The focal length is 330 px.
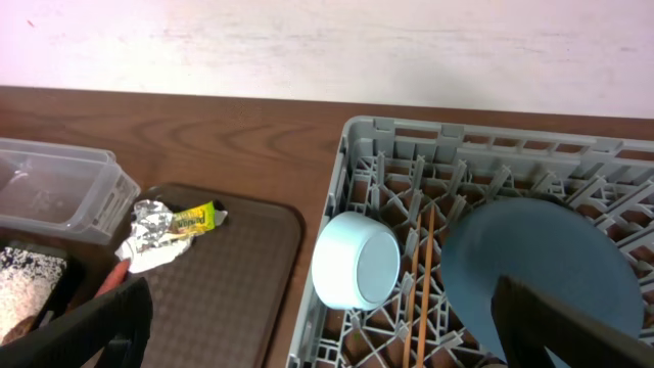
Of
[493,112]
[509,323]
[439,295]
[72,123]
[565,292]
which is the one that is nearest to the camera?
[509,323]

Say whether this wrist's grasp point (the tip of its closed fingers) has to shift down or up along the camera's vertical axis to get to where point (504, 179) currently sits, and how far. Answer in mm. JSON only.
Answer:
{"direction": "up", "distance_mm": 39}

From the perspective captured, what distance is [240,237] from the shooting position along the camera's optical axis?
51.7 cm

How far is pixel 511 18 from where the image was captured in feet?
1.460

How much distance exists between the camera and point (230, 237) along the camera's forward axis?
51.9cm

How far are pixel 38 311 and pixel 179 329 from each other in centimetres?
23.0

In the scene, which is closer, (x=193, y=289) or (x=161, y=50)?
(x=193, y=289)

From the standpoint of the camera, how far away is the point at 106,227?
51.8cm

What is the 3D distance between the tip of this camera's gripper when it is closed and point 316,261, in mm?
276

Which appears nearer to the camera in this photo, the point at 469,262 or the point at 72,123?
the point at 469,262

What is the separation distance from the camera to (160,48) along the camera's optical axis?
60.8cm

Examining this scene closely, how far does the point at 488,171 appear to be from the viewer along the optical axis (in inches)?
19.44

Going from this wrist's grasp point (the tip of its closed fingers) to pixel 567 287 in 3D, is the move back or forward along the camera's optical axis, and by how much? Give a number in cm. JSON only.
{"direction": "forward", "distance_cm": 23.4}

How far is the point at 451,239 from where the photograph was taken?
39.0 cm

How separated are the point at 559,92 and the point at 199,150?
2.048 feet

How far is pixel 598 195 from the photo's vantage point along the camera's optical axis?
1.509 feet

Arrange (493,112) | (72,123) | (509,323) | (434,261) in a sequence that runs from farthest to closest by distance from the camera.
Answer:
(72,123), (493,112), (434,261), (509,323)

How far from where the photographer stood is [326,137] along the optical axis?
60.2 centimetres

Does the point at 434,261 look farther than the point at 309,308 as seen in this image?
Yes

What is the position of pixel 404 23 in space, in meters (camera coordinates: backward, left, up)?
(-0.480, -0.117, 0.231)

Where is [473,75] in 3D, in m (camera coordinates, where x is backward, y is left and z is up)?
(-0.532, -0.241, 0.173)

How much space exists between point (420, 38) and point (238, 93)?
366 millimetres

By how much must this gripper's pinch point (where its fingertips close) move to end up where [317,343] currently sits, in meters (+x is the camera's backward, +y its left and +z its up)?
(0.027, 0.001, 0.002)

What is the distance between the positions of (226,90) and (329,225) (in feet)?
1.395

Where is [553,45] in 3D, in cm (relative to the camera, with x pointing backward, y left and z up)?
(-46.4, -32.4, 19.3)

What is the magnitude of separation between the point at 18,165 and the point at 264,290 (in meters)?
0.562

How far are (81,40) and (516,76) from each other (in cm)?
78.2
